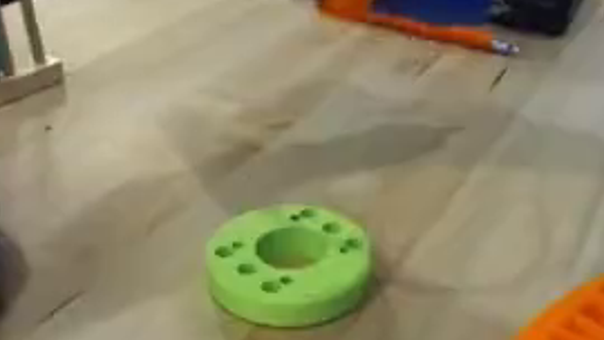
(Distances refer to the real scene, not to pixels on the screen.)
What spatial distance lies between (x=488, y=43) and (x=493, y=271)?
32.9 cm

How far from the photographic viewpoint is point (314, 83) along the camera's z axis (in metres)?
0.662

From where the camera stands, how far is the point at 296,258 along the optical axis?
454 mm

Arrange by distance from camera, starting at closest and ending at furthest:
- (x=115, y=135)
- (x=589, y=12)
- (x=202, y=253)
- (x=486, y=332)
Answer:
(x=486, y=332) < (x=202, y=253) < (x=115, y=135) < (x=589, y=12)

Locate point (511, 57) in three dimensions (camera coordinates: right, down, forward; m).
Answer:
(0.186, -0.101, 0.719)

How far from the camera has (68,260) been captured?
1.516ft

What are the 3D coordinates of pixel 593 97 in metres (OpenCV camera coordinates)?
(0.239, -0.061, 0.650)

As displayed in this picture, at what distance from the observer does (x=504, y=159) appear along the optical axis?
56.0cm

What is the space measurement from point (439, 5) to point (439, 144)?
0.399 ft

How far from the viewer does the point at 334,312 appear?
1.353ft

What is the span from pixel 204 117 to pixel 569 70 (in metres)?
0.317

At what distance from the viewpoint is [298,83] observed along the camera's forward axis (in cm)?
66.1

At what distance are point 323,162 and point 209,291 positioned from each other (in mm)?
150

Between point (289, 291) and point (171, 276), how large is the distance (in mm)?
76

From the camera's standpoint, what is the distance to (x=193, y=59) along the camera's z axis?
27.32 inches

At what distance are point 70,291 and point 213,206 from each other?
0.337 feet

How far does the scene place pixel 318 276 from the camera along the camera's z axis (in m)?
0.416

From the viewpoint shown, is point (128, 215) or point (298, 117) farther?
point (298, 117)

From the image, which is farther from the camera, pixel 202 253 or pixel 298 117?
pixel 298 117

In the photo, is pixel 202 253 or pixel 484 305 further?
pixel 202 253

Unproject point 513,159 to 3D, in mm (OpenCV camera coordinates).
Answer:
(148, -8, 560)

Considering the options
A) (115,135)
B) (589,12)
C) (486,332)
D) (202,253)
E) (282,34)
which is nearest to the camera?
(486,332)

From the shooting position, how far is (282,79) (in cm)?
66.5
